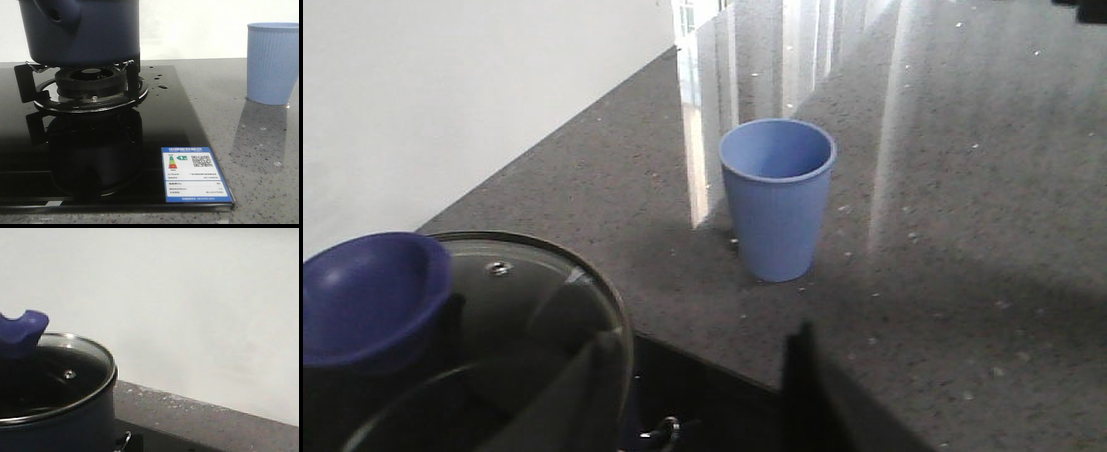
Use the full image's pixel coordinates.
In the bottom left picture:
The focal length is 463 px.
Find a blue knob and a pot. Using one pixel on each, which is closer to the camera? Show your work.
Blue knob: at (10, 332), depth ≈ 39.4 cm
Pot: at (32, 441), depth ≈ 35.2 cm
Compare the depths: 35.2 < 39.4
Closer to the camera: pot
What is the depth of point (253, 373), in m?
0.58
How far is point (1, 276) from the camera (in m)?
0.75
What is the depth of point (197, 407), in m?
0.63
